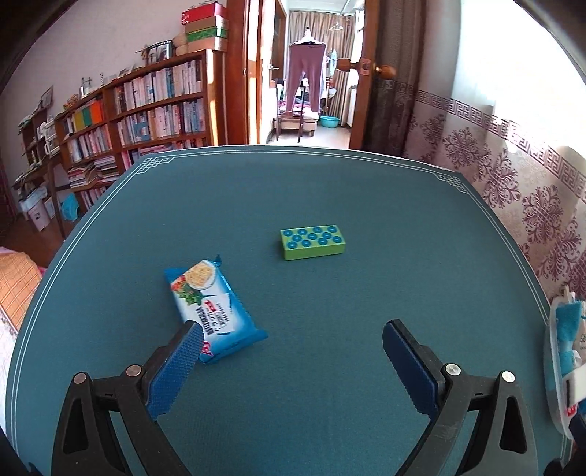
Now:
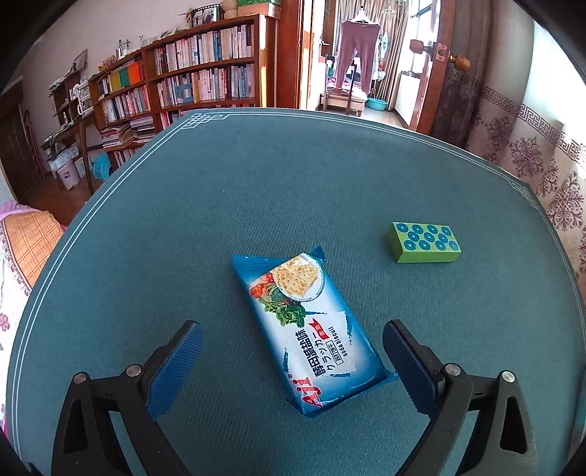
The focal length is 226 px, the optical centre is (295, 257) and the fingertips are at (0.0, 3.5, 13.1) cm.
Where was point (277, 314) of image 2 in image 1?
[186, 299]
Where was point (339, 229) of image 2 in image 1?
[243, 240]
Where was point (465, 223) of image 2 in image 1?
[366, 219]
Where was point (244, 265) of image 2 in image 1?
[171, 273]
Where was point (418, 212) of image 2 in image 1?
[319, 218]
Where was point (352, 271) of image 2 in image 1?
[246, 269]
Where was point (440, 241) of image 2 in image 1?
[323, 237]
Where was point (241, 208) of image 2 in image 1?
[176, 234]
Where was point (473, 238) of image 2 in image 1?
[371, 231]
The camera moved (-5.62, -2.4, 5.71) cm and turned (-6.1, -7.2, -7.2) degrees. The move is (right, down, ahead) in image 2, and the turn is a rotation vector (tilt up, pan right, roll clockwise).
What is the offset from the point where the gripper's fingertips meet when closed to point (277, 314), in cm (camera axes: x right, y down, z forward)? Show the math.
Same point in image 1: (186, 299)
Lens distortion: too large to triangulate
Estimated depth ≈ 11.0 cm
Right of the camera = (x − centre x) × depth ÷ focal length = (277 − 295) × 11.0 ÷ 226 = -0.9 cm
Down from the camera = (y − centre y) × depth ÷ focal length = (314 − 257) × 11.0 ÷ 226 = 2.8 cm
Offset = (right, down, depth) − fingertips = (-0.9, 2.8, 11.0) − (0.0, 3.5, 13.1) = (-0.9, -0.7, -2.1) cm
Would the fingertips close on that exact spot? maybe
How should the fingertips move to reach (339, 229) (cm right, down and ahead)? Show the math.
Same point in image 1: (243, 240)
Lens distortion: small
Corrected for the turn = (243, 240) rotated by (6.1, 7.2, 7.2) degrees = (276, 212)
Shift in x = 276 − 339 = -63 px
Pixels from centre = 276 − 295 = -19 px
Depth = (focal length × move right − pixels from centre × move ahead) ÷ shift = (226 × (-5.62) − (-19) × 5.71) ÷ (-63) = (-1270.12 − (-108.49)) ÷ (-63) = -1161.63 ÷ (-63) = 18.4 cm
Right of the camera ≈ 3.7 cm
Down from the camera ≈ -2.4 cm
Offset = (right, down, depth) − fingertips = (3.7, -2.4, 18.4) − (0.0, 3.5, 13.1) = (3.7, -5.9, 5.3) cm
Would the fingertips close on that exact spot? no
